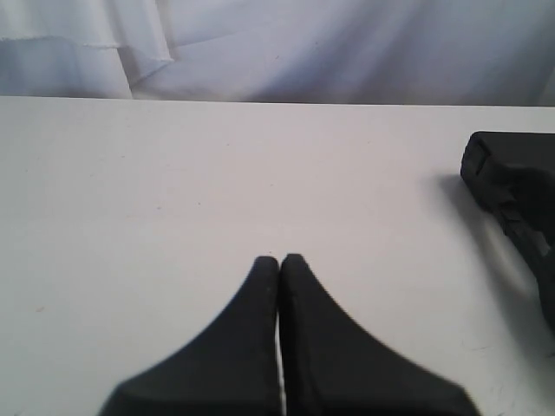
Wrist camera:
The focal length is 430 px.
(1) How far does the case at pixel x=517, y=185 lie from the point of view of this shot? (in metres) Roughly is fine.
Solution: 0.41 metres
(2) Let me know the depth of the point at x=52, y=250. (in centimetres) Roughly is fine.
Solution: 40 centimetres
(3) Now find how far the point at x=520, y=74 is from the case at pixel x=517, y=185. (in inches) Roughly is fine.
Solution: 19 inches
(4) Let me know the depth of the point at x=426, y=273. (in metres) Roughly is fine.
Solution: 0.37 metres
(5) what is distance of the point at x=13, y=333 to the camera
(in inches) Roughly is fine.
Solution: 13 inches
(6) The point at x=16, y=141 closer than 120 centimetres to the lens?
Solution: yes
